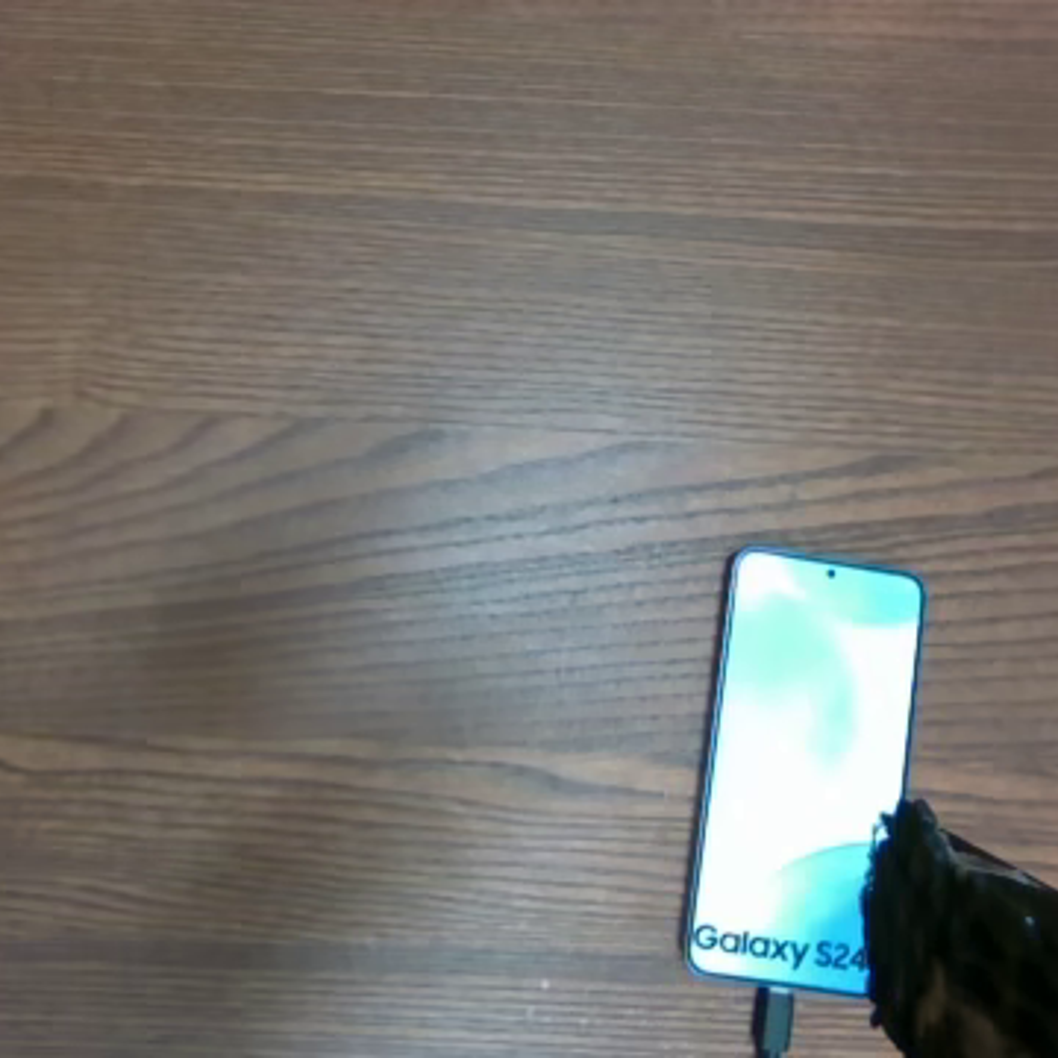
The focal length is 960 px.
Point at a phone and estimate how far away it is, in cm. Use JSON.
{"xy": [824, 618], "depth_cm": 36.0}
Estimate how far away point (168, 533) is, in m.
0.357
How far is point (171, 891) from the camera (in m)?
0.345
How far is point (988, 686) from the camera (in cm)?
37.0
